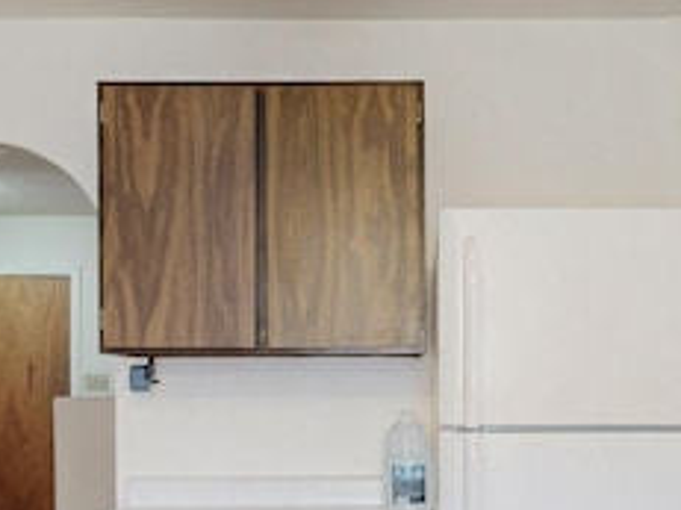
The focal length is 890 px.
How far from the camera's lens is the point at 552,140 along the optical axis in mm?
2811

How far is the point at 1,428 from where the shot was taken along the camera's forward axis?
5.70 meters

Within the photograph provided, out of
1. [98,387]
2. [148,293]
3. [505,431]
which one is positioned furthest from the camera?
[98,387]

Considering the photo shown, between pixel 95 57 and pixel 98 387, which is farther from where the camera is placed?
pixel 98 387

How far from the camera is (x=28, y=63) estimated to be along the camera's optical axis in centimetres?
292

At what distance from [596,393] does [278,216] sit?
101cm

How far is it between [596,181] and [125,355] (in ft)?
4.95

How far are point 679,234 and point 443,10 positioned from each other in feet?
3.83

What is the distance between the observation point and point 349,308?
245 cm

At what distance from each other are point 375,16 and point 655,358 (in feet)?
4.74

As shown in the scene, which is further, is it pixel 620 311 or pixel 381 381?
pixel 381 381

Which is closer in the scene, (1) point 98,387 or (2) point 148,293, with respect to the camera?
(2) point 148,293

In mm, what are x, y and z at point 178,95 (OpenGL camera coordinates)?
(-435, 415, -2543)

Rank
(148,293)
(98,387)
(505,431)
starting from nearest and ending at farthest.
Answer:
(505,431)
(148,293)
(98,387)

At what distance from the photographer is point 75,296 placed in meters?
5.83

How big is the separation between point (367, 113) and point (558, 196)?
682mm

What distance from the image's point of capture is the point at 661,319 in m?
1.91

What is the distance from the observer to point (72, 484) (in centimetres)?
414

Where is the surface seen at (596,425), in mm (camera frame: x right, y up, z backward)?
(559, -374, -1887)

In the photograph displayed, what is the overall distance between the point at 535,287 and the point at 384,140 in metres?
0.74

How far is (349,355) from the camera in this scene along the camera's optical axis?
2572 millimetres

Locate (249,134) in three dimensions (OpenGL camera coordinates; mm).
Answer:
(-243, 313, -2515)

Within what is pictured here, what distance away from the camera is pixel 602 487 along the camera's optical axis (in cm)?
187
